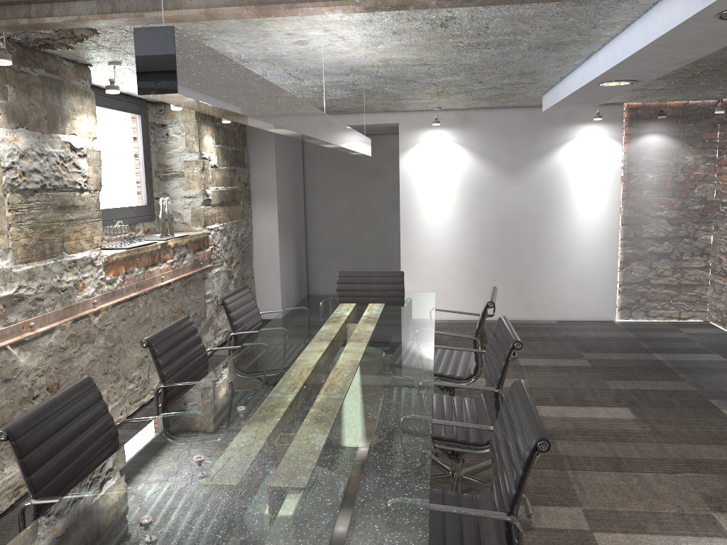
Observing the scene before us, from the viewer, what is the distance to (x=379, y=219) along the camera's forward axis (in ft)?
25.9

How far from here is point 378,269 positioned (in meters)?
7.99

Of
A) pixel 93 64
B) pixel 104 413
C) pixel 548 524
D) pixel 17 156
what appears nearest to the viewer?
pixel 104 413

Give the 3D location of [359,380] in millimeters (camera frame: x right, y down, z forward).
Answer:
(-15, 416, 2421)

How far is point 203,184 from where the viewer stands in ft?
17.4

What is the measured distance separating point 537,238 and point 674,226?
1.68 metres

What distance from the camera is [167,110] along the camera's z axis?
5.23 meters

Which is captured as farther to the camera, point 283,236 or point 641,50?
point 283,236

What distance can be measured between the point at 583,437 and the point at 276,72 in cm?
285

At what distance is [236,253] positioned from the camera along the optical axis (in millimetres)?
6117

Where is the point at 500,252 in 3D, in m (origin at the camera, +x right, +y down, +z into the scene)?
(1.40, -0.21, 6.43)

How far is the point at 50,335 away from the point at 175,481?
1.95 metres

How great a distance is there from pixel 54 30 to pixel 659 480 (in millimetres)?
3505

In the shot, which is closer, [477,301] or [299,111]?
[299,111]

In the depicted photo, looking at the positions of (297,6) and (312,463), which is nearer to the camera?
(312,463)

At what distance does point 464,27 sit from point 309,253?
5405 millimetres

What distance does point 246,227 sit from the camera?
6.48 meters

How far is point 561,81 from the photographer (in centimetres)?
454

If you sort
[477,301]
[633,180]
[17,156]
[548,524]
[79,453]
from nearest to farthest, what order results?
[79,453] → [548,524] → [17,156] → [633,180] → [477,301]

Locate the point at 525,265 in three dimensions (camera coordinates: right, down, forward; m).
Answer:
(1.65, -0.08, 6.42)

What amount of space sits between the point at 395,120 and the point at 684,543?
4.74 meters

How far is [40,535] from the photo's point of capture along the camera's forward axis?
1.40m

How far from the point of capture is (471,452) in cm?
249
